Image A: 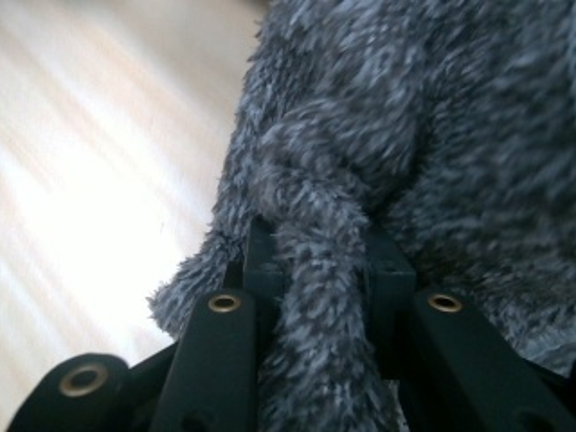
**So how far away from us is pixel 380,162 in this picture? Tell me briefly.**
Measured from the camera, pixel 380,162 is 8.6cm away.

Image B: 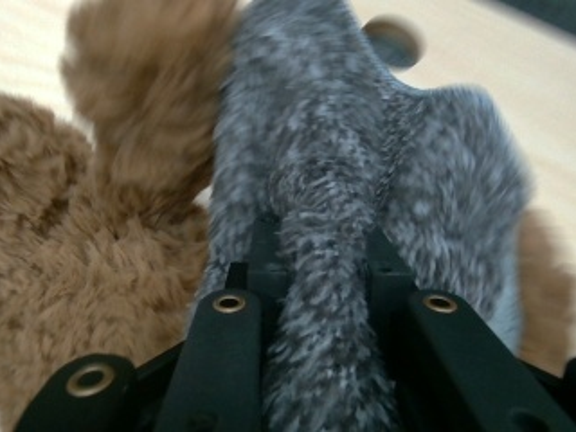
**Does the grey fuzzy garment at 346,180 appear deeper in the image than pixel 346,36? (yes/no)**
No.

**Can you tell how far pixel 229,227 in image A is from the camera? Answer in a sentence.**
Measured from the camera, pixel 229,227 in image A is 10.7cm away.

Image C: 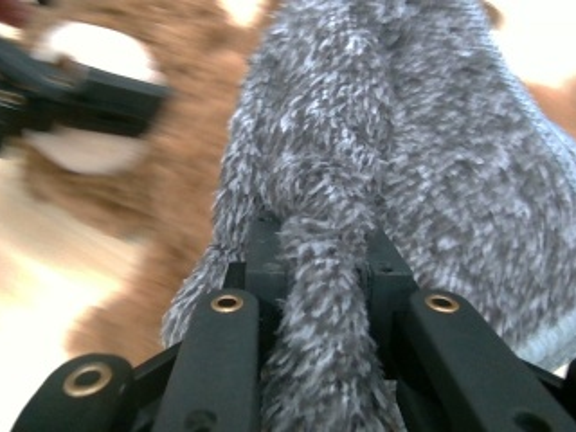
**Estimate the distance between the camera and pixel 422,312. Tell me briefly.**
The z-distance from the camera to pixel 422,312 is 6.9cm.

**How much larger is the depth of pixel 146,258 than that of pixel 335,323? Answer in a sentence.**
The distance from the camera to pixel 146,258 exceeds that to pixel 335,323 by 14.5cm.

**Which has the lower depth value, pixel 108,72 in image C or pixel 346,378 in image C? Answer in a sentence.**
Looking at pixel 108,72 in image C and pixel 346,378 in image C, what sits nearer the lens is pixel 346,378 in image C.

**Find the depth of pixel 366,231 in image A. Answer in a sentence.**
Measured from the camera, pixel 366,231 in image A is 8.9cm away.

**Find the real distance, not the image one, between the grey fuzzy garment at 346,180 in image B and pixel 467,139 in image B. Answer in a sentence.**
Pixel 467,139 in image B lies at a distance from the grey fuzzy garment at 346,180 in image B of about 4.7cm.

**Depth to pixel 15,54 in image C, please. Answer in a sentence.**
Measured from the camera, pixel 15,54 in image C is 12.5cm away.

